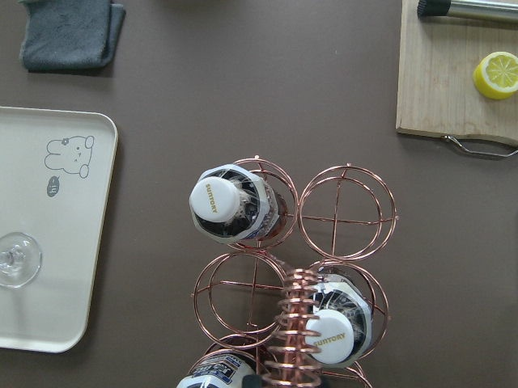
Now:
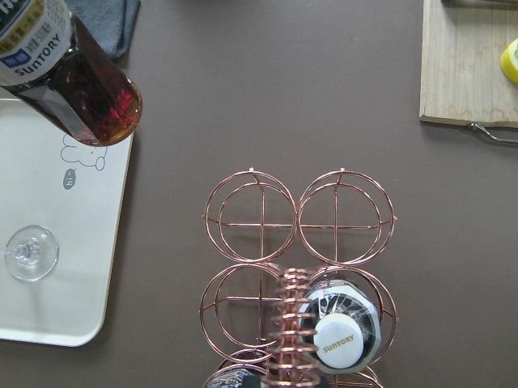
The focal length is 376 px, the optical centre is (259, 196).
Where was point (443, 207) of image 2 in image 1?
[417, 216]
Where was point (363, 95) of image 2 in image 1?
[342, 107]
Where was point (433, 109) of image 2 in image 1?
[408, 122]
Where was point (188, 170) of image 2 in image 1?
[171, 179]
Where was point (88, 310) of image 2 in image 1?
[71, 317]
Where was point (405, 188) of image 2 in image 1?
[381, 197]
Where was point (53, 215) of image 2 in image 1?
[37, 222]
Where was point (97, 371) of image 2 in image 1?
[80, 377]
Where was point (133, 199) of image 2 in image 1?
[116, 206]
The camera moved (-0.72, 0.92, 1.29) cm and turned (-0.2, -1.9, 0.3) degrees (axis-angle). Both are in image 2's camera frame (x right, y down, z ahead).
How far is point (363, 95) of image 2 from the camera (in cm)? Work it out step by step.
Same point in image 1: (342, 107)
Lens distortion: small
With the camera's turn undone = (342, 107) rotated by (0.2, 1.9, -0.3) degrees = (355, 104)
Shift in y = 104 - 95 = 9 px, too small to triangulate
Estimated depth ≈ 49.9 cm
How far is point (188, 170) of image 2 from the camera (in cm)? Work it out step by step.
Same point in image 1: (171, 179)
Lens distortion: small
With the camera's turn undone = (171, 179) rotated by (0.2, 1.9, -0.3) degrees = (184, 178)
Shift in y = 178 - 170 = 8 px, too small to triangulate
Estimated depth ≈ 48.9 cm
